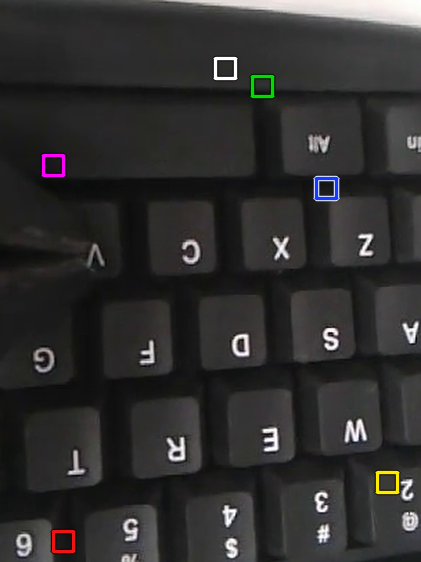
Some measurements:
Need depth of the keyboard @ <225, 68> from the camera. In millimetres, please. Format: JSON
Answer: {"value_mm": 140}
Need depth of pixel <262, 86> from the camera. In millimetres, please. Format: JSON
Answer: {"value_mm": 142}
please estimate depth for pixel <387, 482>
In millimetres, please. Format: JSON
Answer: {"value_mm": 146}
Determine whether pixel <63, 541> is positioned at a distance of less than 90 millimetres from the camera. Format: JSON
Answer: {"value": false}
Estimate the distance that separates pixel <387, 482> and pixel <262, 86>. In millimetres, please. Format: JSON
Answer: {"value_mm": 87}
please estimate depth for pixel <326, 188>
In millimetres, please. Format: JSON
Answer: {"value_mm": 143}
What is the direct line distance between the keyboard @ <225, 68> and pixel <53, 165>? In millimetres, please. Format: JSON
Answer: {"value_mm": 42}
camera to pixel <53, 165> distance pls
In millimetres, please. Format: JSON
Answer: {"value_mm": 128}
